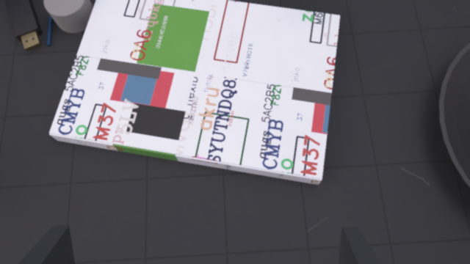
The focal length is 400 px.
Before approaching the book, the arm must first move 13 mm left and 17 mm up.
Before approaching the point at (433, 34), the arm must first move 163 mm right and 49 mm up.
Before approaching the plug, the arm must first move 157 mm left and 57 mm up.
